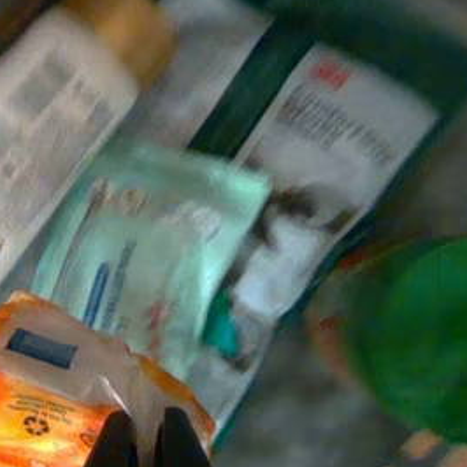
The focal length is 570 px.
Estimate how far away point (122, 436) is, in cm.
8.4
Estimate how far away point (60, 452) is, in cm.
9.8
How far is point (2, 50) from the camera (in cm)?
22.1
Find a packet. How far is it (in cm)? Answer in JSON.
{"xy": [160, 209], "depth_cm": 22.3}
